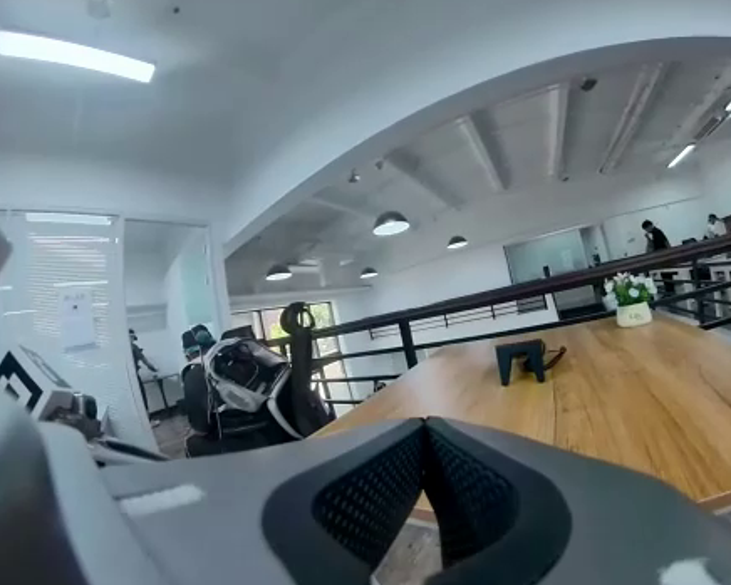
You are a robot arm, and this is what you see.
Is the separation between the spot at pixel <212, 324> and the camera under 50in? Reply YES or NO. NO
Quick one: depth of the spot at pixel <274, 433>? 117.6cm
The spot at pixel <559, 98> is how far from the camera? 207.5cm
